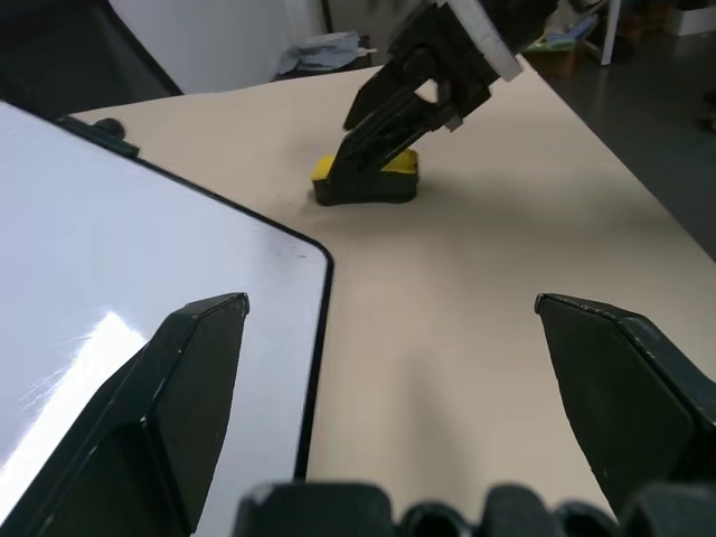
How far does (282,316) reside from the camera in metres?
0.186

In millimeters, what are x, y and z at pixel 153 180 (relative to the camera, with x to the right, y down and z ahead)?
(-91, -40, 197)

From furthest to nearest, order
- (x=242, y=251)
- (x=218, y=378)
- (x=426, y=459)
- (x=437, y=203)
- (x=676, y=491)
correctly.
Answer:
(x=437, y=203)
(x=242, y=251)
(x=426, y=459)
(x=218, y=378)
(x=676, y=491)

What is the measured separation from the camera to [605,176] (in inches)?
10.59

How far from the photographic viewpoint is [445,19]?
21.8 centimetres

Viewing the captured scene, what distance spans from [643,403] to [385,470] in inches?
3.88

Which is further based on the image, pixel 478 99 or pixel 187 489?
pixel 478 99

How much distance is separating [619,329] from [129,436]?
0.076 meters

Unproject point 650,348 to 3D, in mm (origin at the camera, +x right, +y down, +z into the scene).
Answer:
(46, 12, 68)

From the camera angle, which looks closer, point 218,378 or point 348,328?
point 218,378

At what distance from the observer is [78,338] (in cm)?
13.1

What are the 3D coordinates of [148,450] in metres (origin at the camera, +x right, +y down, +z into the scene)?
(-0.028, 0.024, 0.059)

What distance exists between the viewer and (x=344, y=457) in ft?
0.496

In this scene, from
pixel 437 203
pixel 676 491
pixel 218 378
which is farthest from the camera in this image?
pixel 437 203

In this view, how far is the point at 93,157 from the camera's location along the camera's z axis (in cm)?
18.7

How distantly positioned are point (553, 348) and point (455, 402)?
73mm

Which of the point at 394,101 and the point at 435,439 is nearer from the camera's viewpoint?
the point at 435,439

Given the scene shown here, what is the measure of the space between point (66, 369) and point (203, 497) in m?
0.075

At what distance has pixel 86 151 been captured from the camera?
18.7 cm

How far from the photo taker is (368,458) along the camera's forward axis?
0.150 metres

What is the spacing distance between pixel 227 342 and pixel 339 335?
0.359 ft

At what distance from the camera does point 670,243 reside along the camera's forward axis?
0.708 ft
